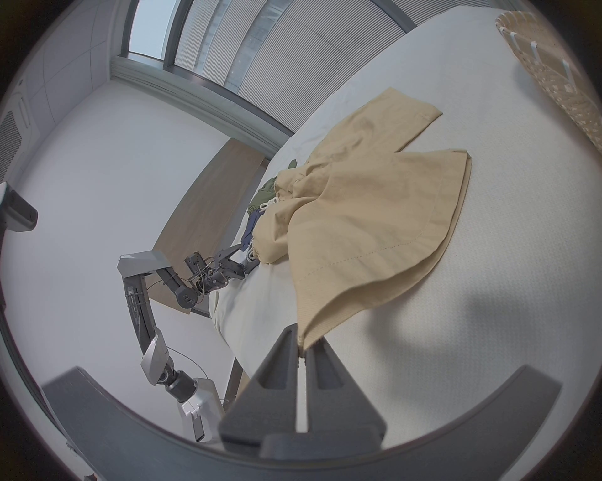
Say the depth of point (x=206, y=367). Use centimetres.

82.1 cm.

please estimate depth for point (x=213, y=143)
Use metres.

1.287 m.

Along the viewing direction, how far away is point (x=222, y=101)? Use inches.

42.3 in.

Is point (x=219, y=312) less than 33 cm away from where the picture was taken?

No.

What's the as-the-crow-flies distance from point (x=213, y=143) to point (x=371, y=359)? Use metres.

1.794 m.

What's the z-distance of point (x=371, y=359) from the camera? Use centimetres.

11.0 cm.

